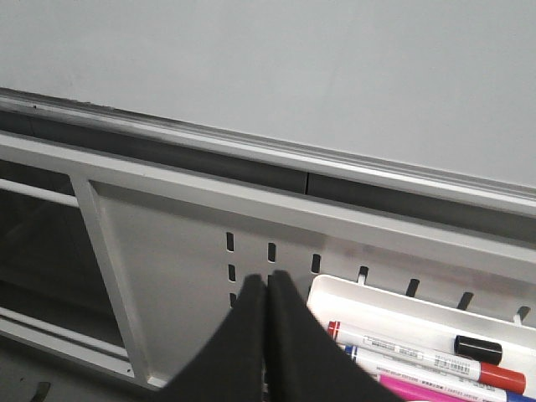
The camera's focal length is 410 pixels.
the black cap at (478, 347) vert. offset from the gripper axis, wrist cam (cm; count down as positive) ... +15.8
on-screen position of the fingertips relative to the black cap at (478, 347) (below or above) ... above
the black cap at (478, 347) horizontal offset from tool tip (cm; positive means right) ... +16.5
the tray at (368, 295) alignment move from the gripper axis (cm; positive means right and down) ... +8.7, +13.7
